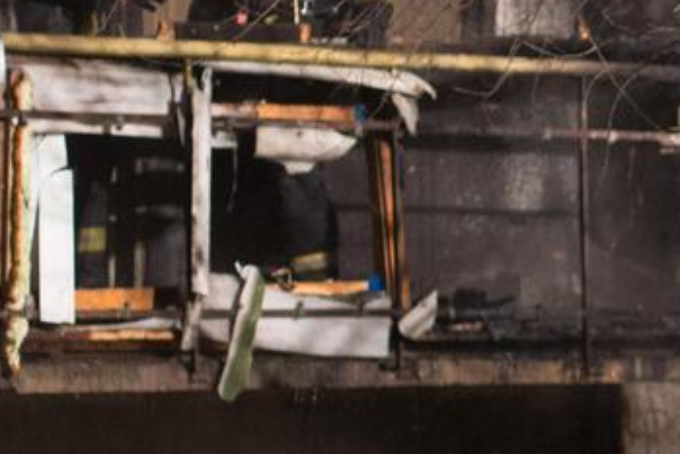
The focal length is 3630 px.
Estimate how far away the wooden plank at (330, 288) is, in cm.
1663.6
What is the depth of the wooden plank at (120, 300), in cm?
1571.5
